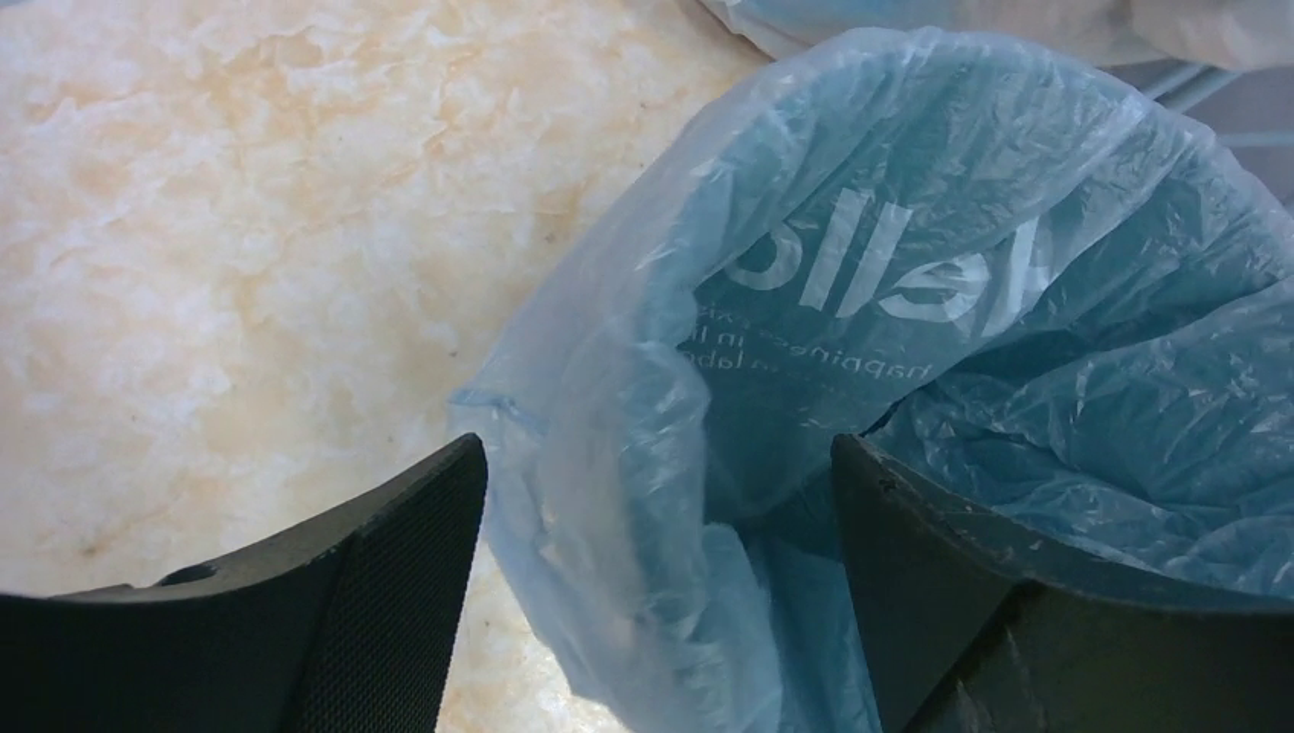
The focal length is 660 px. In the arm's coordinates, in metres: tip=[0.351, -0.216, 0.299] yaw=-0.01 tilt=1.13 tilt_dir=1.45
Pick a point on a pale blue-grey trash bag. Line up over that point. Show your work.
Pale blue-grey trash bag: pixel (931, 232)
Where the gripper would land: (656, 452)
Gap right in the image ≈ 0.112 m
Gap up in the image ≈ 0.087 m
Image right, in the arm's axes = (cos(yaw), sin(yaw)) = (cos(-0.01), sin(-0.01)) = (1.000, -0.010)
Image up, in the arm's axes = (-sin(yaw), cos(yaw)) = (0.010, 1.000)
Move = gap right · image right + gap up · image up = 0.112 · (1.000, -0.010) + 0.087 · (0.010, 1.000) = (0.113, 0.086) m
Target = tip + move = (0.351, -0.216) + (0.113, 0.086) = (0.464, -0.130) m
Distance to move = √(0.113² + 0.086²) = 0.142 m
Lined up to begin with (within 0.02 m)? 0.142 ≥ 0.02, so no
